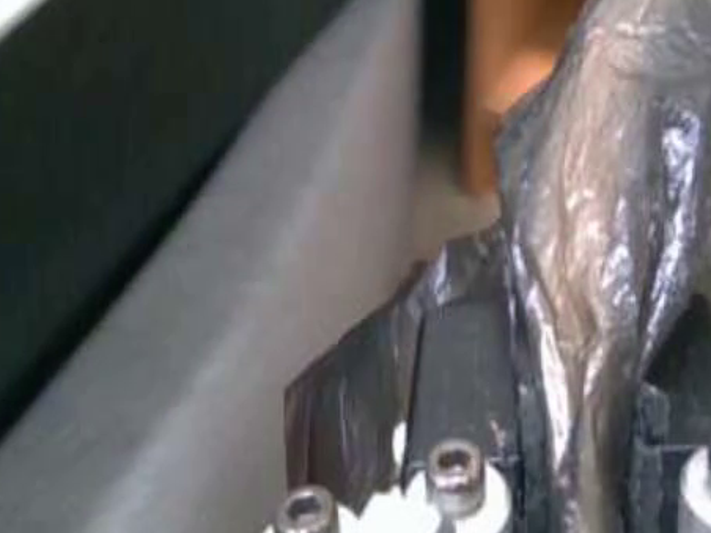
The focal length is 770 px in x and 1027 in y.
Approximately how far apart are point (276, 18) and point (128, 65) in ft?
0.30

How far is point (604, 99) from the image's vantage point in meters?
0.11

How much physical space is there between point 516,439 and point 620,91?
0.04 m

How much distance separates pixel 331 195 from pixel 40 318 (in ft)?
0.49

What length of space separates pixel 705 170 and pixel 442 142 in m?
0.52

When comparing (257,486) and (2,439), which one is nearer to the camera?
(2,439)

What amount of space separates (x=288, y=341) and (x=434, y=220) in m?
0.26

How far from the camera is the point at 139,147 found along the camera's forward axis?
26.6cm

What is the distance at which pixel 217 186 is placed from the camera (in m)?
0.31

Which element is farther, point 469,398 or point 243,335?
point 243,335

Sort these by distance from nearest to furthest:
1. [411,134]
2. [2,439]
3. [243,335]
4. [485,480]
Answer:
[485,480]
[2,439]
[243,335]
[411,134]

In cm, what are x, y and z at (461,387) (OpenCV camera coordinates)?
(1.6, 1.3, 11.3)

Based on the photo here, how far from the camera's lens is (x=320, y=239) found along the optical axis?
0.36 m

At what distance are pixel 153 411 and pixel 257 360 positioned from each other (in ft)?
0.19

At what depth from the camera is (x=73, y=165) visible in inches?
9.52

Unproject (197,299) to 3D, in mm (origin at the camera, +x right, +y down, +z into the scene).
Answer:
(-56, 9, 293)

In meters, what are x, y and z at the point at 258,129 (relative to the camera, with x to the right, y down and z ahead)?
(-0.039, -0.043, 0.335)

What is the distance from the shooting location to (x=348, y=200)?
392mm

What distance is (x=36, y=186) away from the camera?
0.760 ft

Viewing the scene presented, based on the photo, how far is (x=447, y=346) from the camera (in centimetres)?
12.0

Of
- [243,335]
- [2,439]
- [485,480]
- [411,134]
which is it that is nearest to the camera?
[485,480]

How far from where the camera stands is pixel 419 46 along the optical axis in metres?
0.48

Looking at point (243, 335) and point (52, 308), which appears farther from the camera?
point (243, 335)
